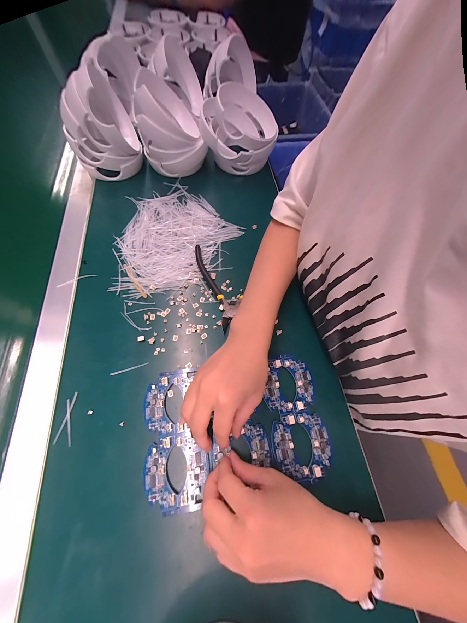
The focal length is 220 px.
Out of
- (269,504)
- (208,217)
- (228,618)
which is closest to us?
(269,504)

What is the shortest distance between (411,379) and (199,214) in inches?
14.63

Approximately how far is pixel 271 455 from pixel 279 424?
0.032 meters

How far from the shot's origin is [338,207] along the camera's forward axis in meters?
0.201

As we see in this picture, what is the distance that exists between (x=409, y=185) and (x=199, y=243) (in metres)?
0.277

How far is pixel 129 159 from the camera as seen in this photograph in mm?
402

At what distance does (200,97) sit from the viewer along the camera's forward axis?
31.20 inches

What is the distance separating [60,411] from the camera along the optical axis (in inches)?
9.82

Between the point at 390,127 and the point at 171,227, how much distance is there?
0.304m

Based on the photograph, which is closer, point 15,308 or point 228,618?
point 228,618

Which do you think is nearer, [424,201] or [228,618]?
[424,201]

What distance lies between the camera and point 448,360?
0.139 meters

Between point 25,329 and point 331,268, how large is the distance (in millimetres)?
1087

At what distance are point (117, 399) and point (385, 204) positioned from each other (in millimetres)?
330

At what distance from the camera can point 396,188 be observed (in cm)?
16.0

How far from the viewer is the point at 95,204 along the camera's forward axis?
1.310ft

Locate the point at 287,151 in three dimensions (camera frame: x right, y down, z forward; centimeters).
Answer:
(21.0, -62.7, 84.7)

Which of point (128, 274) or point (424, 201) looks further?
point (128, 274)

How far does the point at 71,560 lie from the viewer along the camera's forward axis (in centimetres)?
20.2

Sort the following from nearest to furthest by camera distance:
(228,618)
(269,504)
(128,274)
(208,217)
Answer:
(269,504), (228,618), (128,274), (208,217)

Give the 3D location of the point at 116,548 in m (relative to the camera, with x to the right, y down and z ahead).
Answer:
(-0.112, 0.226, 0.206)

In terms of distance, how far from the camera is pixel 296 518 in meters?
0.170

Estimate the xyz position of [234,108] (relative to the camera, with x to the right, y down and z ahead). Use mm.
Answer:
(1, -418, 446)
